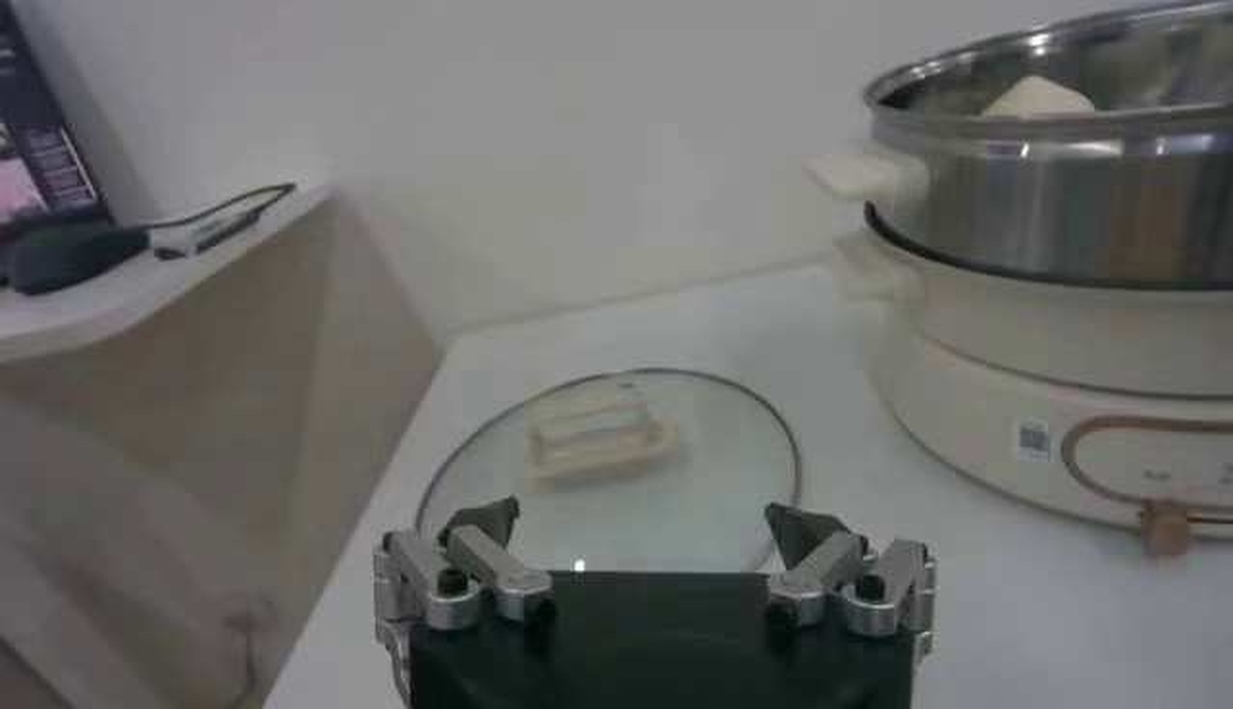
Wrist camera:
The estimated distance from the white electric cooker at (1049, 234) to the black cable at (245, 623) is one hundred twenty-one centimetres.
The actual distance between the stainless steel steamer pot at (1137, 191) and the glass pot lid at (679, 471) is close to thirty centimetres.
